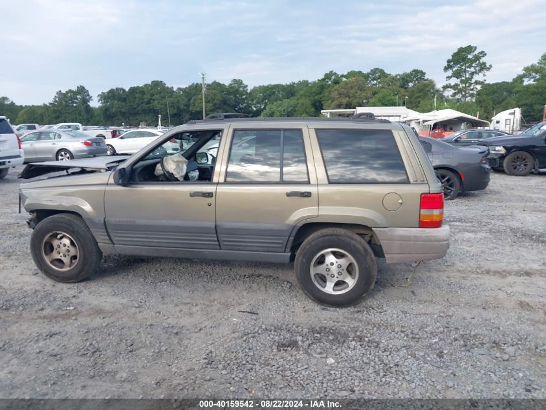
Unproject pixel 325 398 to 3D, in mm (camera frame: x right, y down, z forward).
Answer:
(343, 1269, 2812)

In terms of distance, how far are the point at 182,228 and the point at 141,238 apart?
0.49 m

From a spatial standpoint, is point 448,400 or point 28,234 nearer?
point 448,400

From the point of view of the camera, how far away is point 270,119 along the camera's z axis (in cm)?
441

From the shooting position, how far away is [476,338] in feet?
11.7

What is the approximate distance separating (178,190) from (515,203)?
25.2 feet

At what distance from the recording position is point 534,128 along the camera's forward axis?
12697 millimetres

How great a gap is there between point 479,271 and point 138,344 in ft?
12.9

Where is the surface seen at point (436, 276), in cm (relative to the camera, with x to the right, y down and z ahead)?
(190, 83, 494)

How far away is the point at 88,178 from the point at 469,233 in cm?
558

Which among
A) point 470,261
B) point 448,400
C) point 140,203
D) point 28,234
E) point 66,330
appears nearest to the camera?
point 448,400

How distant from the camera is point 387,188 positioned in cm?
389

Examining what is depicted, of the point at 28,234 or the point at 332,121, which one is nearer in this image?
the point at 332,121

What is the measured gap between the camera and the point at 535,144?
1240 cm

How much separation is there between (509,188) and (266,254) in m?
9.15

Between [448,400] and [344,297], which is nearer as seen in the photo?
[448,400]

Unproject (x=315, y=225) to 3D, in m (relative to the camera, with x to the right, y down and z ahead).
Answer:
(0.41, 0.20, 4.15)

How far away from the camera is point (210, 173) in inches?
186

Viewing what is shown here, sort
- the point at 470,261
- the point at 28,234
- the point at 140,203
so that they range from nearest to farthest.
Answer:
the point at 140,203 → the point at 470,261 → the point at 28,234

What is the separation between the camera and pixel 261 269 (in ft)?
16.7

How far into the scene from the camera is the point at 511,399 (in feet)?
9.11

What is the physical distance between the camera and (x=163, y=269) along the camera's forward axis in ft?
16.9

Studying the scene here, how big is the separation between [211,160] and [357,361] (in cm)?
286
